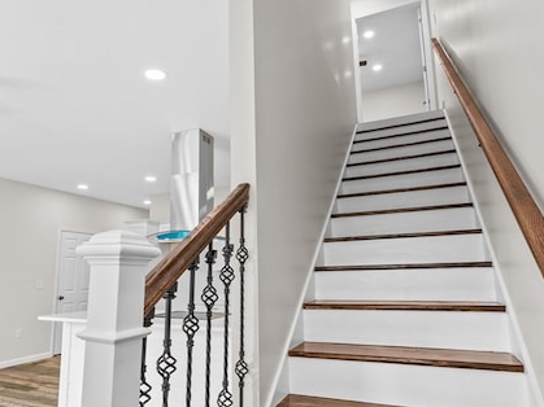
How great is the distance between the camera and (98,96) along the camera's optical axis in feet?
9.94

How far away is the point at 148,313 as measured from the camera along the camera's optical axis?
2.93 ft

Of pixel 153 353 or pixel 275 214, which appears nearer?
pixel 275 214

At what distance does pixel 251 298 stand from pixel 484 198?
1.34 metres

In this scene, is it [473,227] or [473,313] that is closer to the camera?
[473,313]

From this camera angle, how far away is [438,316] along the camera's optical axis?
1.74 metres

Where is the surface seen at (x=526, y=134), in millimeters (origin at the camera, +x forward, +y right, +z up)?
(1365, 805, 219)

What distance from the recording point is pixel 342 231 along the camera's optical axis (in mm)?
2614

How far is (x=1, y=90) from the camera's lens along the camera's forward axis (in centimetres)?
285

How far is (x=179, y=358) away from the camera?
292cm

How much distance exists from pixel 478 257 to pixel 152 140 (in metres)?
3.16

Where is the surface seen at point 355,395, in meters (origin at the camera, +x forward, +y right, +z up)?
(1.57, 0.32, -0.75)

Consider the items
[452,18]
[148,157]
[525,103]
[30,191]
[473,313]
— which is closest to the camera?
[525,103]

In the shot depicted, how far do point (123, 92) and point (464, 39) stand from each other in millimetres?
2295

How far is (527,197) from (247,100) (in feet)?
3.26

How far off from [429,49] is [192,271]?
509 cm

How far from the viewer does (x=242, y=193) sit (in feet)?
4.89

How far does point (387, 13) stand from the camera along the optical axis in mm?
5783

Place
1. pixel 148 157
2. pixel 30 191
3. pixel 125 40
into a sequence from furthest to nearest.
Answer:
1. pixel 30 191
2. pixel 148 157
3. pixel 125 40

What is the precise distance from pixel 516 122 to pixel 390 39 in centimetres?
538

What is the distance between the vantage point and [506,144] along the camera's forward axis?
1.62 metres

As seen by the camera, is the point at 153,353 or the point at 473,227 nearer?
the point at 473,227

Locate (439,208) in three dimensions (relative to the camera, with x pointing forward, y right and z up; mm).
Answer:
(2404, 952, -30)
